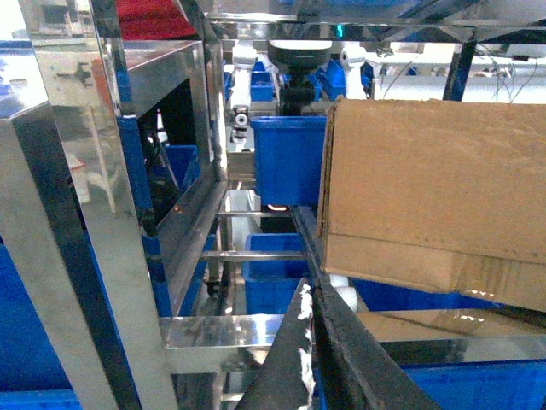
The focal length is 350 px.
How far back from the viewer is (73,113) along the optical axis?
0.716 feet

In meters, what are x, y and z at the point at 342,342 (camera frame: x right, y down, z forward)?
(0.013, 0.028, 0.073)

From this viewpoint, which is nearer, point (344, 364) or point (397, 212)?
point (344, 364)

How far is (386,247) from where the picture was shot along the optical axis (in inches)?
15.21

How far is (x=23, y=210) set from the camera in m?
0.235

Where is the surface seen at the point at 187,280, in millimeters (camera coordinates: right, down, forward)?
(-125, 90, 461)

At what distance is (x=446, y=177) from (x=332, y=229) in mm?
131

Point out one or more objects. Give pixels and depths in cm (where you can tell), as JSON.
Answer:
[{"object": "box", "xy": [435, 192], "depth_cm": 35.1}, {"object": "mirror-like steel post", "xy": [109, 222]}]

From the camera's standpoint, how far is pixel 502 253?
34.7 centimetres

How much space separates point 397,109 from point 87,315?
33.7cm

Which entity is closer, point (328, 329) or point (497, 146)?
point (328, 329)

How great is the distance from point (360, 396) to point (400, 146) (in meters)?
0.318

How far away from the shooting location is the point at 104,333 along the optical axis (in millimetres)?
314

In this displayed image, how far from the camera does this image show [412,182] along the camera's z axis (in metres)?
0.354

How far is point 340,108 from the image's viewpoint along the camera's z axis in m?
0.356

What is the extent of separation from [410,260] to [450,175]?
0.334 feet

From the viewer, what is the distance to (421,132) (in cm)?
33.8

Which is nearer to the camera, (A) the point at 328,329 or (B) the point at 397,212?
(A) the point at 328,329
